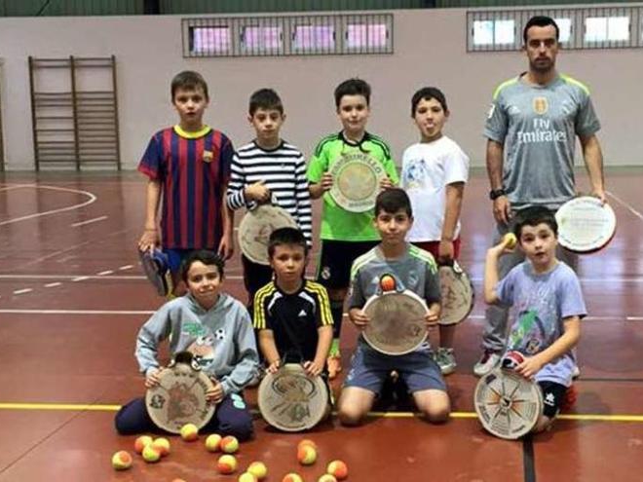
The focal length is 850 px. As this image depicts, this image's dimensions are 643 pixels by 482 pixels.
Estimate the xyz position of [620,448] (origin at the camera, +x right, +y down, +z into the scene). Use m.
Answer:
(1.42, 0.99, 3.99)

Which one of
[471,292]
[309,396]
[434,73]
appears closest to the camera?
[309,396]

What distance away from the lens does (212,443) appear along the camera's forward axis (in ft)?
13.4

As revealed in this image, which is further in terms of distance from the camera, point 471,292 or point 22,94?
point 22,94

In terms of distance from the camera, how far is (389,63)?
72.5ft

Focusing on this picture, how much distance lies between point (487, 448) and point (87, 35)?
69.1 ft

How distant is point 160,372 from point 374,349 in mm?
1125

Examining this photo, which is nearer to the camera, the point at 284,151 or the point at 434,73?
the point at 284,151

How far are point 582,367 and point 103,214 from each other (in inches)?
396

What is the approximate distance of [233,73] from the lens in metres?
22.6

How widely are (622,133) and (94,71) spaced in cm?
1406

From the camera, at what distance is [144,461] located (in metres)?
4.01

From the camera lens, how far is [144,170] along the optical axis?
5332 mm

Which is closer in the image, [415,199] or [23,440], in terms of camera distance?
[23,440]

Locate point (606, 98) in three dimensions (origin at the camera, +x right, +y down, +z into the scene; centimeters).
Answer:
(731, -365, 2149)

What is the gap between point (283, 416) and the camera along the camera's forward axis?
4.34 meters

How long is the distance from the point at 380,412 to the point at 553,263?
48.8 inches

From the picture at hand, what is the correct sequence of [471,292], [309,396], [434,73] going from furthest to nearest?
[434,73]
[471,292]
[309,396]

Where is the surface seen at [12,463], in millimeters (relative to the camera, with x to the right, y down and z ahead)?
(-1449, 1047, 4053)

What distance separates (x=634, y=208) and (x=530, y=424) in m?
10.3

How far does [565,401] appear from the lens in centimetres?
461

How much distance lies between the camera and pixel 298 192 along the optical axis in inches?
206

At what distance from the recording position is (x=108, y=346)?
20.1 feet
